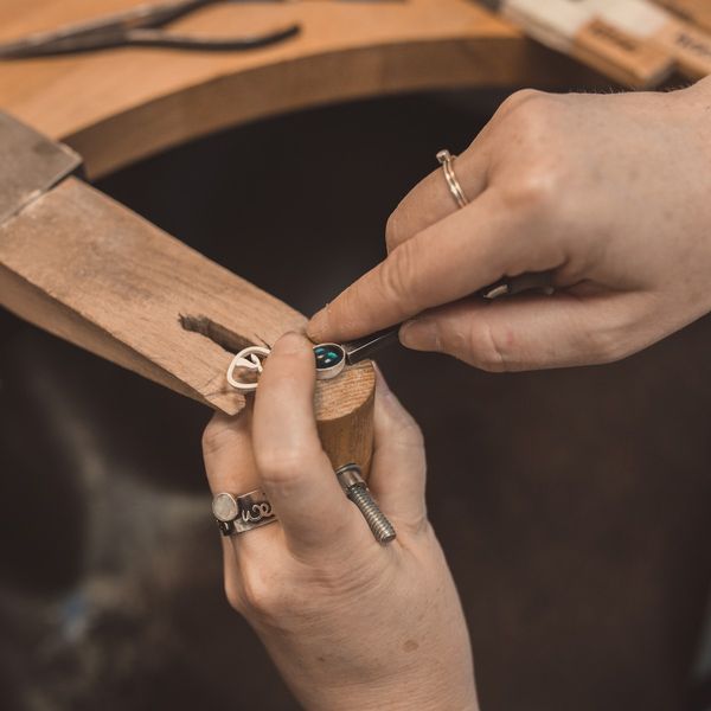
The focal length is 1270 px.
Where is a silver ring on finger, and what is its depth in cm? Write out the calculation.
Pixel: (242, 512)
Edge pixels: (212, 513), (273, 510)
Size in the image = √((273 − 212)² + (513 − 510)²) = 61 px
Actual size ≈ 1.8 cm
Depth = focal length × actual size / size in the image = 1270 × 1.8 / 61 = 37.5 cm
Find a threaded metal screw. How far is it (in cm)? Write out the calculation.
Pixel: (365, 503)
Edge pixels: (343, 467), (389, 542)
Size in the image = √((389 − 343)² + (542 − 467)²) = 88 px
Actual size ≈ 2.6 cm
Depth = focal length × actual size / size in the image = 1270 × 2.6 / 88 = 37.5 cm
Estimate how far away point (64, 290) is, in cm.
39.1
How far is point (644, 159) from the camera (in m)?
0.359
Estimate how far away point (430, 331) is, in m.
0.383
